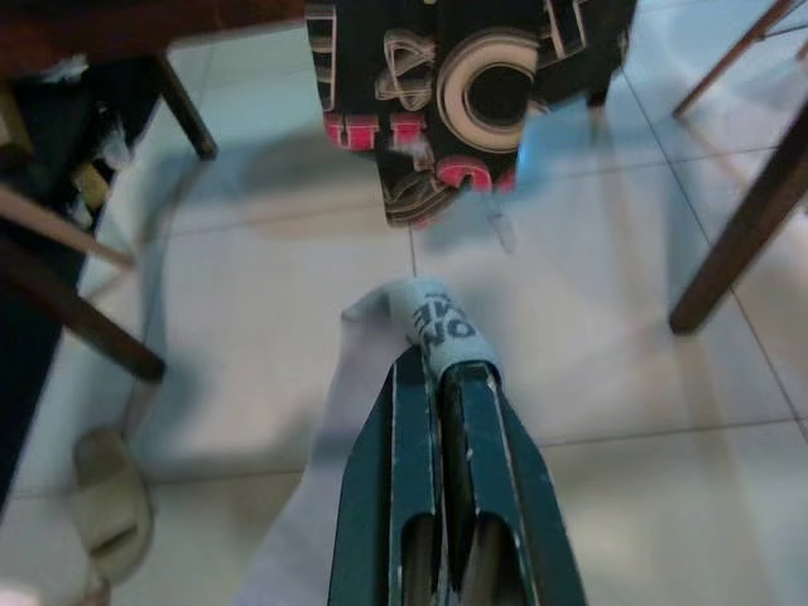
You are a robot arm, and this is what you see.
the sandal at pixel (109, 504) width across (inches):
4.7
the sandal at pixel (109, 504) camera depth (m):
0.811
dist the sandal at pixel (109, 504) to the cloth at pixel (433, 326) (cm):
92.0
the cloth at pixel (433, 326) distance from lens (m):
0.096
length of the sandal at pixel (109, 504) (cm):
25.6
